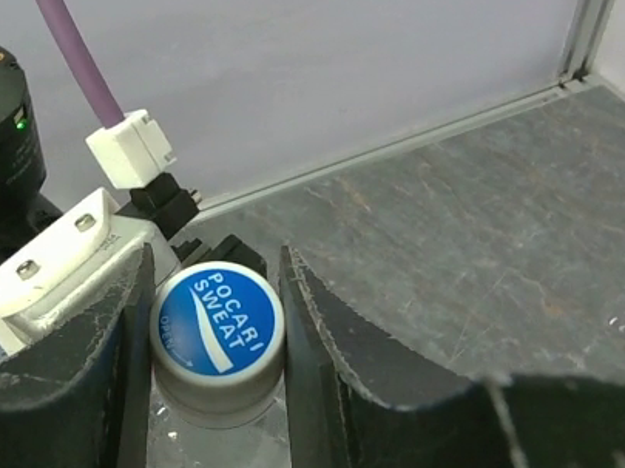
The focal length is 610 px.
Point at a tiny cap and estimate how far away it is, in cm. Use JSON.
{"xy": [218, 317], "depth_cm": 10.8}
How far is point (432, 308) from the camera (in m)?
0.63
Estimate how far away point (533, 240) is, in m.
0.67
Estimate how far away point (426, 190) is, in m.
0.74
